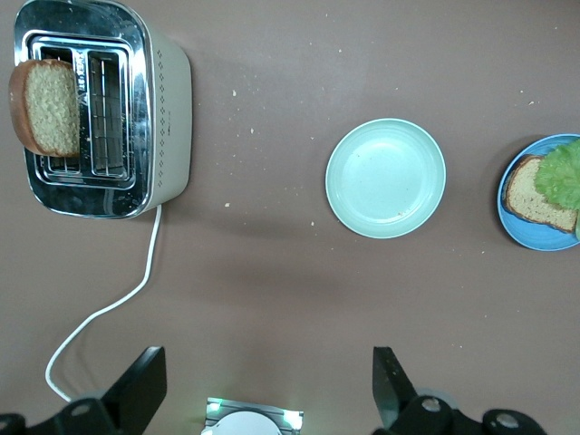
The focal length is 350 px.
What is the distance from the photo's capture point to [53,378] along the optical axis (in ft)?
2.27

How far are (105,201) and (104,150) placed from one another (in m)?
0.06

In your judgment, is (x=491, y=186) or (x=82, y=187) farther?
(x=491, y=186)

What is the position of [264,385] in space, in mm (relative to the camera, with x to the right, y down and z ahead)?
(-57, 325, 691)

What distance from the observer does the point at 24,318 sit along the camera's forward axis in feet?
2.17

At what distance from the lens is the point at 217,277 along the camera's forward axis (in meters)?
0.64

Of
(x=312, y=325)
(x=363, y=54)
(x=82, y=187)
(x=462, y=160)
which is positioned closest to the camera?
(x=82, y=187)

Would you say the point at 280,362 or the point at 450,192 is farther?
the point at 280,362

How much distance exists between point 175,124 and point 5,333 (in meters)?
0.55

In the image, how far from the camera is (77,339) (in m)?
0.67

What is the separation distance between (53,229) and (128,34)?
40.7 cm

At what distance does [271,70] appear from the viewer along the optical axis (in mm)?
558

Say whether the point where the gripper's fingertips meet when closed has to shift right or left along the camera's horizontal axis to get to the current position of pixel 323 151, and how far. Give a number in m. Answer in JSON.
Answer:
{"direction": "right", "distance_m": 0.062}

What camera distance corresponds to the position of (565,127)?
0.57m

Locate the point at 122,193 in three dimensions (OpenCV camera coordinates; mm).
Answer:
(-206, -34, 423)

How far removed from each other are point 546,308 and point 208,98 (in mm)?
713

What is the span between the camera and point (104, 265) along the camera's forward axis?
63.5cm

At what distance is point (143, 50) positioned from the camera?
38.9 cm

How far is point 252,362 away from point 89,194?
0.43 metres

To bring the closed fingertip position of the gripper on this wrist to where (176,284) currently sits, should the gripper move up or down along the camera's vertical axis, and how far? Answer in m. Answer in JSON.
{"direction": "down", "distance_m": 0.053}

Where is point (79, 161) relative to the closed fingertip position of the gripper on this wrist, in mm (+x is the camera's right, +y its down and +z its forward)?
(-245, -134, 252)

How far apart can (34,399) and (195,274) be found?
436mm

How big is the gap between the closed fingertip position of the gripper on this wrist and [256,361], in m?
0.56

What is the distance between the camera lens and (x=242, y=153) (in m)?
0.59

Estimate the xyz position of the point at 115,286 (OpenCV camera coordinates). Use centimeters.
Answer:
(-32.7, 12.1, 64.4)

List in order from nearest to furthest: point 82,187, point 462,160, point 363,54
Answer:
point 82,187 → point 363,54 → point 462,160
